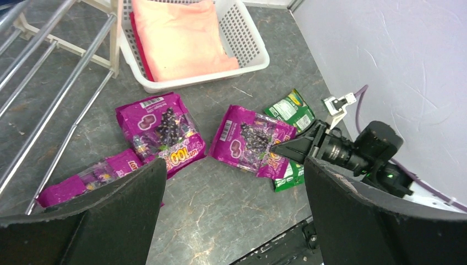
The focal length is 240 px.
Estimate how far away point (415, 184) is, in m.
0.449
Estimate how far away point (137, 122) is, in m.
0.459
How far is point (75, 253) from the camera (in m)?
0.065
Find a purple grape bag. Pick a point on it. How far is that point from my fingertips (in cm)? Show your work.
Where the fingertips would meet: at (234, 163), depth ≈ 14.9 cm
Purple grape bag: at (250, 132), depth ≈ 52.0 cm
Ahead = object depth - fingertip depth = 52.0 - 14.9 = 37.1 cm
Right of the fingertips ≈ 3.0 cm
Down from the fingertips ≈ -2.1 cm
Distance = √(ahead² + right² + down²) = √(37.1² + 3.0² + (-2.1)²) = 37.3 cm
